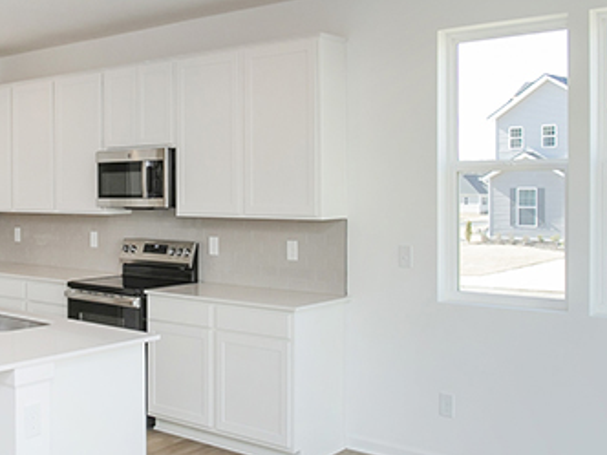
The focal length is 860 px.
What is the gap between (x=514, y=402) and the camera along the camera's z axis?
4.28 metres

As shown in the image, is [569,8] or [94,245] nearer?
[569,8]

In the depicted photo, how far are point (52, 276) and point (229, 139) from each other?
1689 millimetres

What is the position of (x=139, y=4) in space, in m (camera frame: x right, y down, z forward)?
(-0.96, -1.30, 4.89)

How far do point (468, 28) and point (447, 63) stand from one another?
0.22 metres

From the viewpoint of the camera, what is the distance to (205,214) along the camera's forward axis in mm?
5020

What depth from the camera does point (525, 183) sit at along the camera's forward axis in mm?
4321

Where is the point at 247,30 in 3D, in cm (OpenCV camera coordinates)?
(-34, -119, 514)

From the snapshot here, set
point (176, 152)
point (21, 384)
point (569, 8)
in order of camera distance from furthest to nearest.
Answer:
1. point (176, 152)
2. point (569, 8)
3. point (21, 384)

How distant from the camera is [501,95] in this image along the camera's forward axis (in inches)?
172

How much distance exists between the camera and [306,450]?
14.7ft

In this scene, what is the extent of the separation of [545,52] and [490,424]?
1.80 meters

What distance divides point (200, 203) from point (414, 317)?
4.56ft

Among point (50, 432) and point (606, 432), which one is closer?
point (50, 432)

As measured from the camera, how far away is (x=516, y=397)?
4272 millimetres

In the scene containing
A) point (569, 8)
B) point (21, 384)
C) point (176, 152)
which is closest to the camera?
point (21, 384)

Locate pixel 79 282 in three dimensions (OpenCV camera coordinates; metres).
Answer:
(-1.41, 0.34, 5.29)

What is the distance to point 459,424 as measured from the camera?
445 cm

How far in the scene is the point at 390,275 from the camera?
463 centimetres

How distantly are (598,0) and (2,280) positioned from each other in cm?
415

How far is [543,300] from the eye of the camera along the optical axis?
426 centimetres

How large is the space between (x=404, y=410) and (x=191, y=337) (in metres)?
1.19

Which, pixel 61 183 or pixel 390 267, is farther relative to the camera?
pixel 61 183
